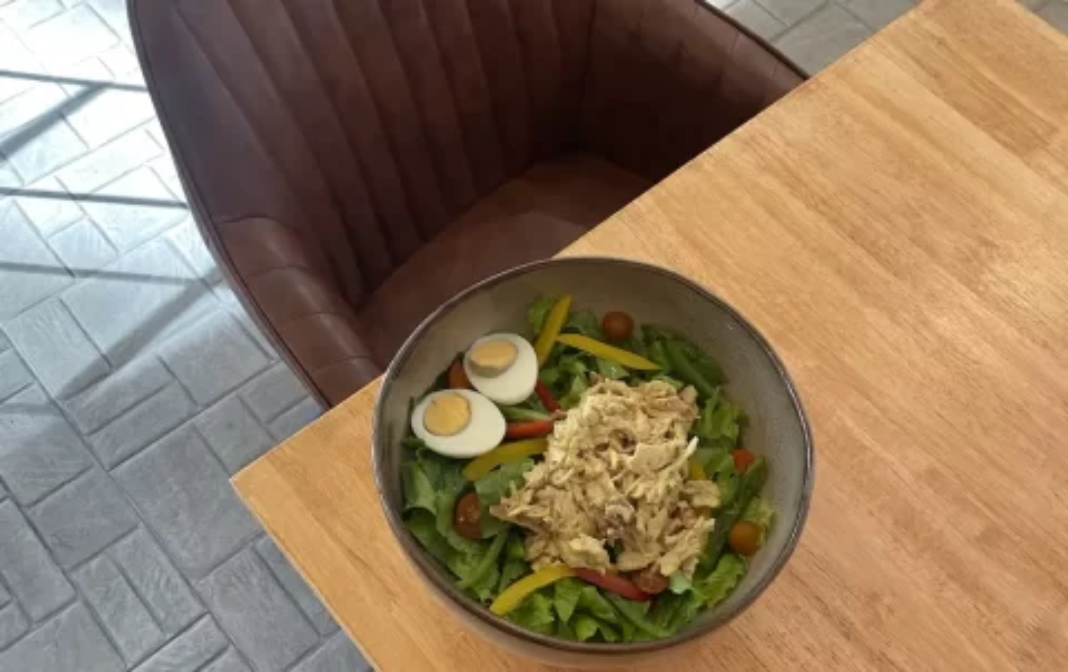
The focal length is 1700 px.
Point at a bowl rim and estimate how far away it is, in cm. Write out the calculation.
Position in the image: (550, 639)
Opposite edges: (372, 430), (808, 506)
Apparent size = √((808 - 372)² + (506 - 430)²) = 443 px
Real size ≈ 21.6 cm
Distance = focal length · real size / apparent size = 1700 · 21.6 / 443 = 82.9 cm
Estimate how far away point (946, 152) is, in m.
1.077
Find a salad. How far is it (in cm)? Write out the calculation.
Position in the image: (586, 475)
Opposite edges: (412, 408), (759, 546)
Apparent size = √((759 - 412)² + (546 - 408)²) = 373 px
Real size ≈ 19.3 cm
Distance = focal length · real size / apparent size = 1700 · 19.3 / 373 = 88.0 cm
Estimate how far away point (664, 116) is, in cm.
129.7
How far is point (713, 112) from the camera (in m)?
1.260
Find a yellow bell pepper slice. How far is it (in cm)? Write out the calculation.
Position in the image: (608, 352)
Opposite edges: (557, 337), (657, 368)
Apparent size = √((657 - 557)² + (368 - 337)²) = 105 px
Real size ≈ 5.8 cm
Distance = focal length · real size / apparent size = 1700 · 5.8 / 105 = 93.9 cm
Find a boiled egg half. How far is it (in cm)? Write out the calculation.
Position in the image: (459, 423)
Opposite edges: (412, 417), (503, 430)
Apparent size = √((503 - 412)² + (430 - 417)²) = 92 px
Real size ≈ 4.9 cm
Distance = focal length · real size / apparent size = 1700 · 4.9 / 92 = 90.5 cm
